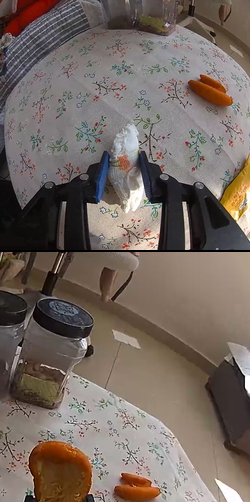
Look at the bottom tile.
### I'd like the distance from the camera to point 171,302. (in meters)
Roughly 1.738 meters from the viewpoint.

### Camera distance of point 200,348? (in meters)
Around 1.855 meters.

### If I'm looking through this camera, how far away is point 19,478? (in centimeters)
Roughly 30.2 centimeters from the viewpoint.

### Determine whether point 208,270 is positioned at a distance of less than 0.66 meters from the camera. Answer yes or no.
no

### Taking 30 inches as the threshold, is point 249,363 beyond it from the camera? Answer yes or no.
yes

